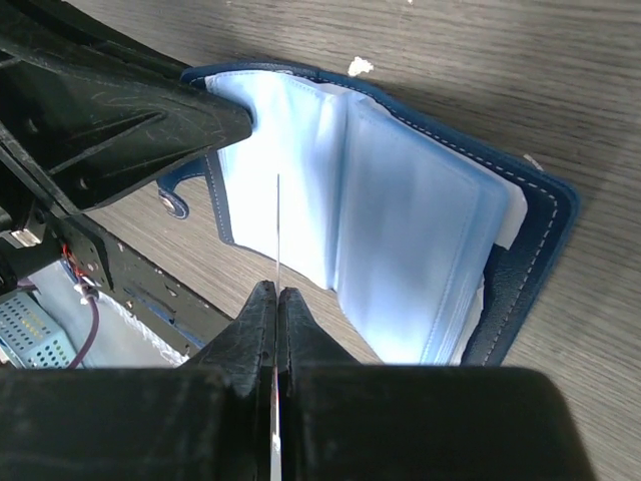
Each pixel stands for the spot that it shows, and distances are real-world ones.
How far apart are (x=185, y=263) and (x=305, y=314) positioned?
8.77 inches

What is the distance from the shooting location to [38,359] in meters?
0.700

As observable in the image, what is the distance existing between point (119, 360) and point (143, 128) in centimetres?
49.7

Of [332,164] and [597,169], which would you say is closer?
[597,169]

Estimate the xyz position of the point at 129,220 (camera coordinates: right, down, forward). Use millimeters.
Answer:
(-154, -16, 338)

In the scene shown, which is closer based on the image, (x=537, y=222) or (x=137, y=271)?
(x=537, y=222)

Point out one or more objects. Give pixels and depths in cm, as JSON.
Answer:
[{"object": "open card holder", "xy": [403, 230], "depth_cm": 14.2}]

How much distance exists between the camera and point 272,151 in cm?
17.7

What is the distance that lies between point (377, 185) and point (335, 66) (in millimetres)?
46

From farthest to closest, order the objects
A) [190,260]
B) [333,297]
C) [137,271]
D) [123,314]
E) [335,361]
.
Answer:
1. [123,314]
2. [137,271]
3. [190,260]
4. [333,297]
5. [335,361]

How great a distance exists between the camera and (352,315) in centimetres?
18.9

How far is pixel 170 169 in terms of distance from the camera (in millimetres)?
172

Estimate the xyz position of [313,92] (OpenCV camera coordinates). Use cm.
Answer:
(-0.3, -5.2, 15.2)

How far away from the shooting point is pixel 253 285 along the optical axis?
10.50 inches

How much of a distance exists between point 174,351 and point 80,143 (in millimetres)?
307

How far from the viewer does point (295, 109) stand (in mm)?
159

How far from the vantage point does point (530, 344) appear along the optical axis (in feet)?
0.539

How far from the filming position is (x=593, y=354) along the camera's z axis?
5.95 inches
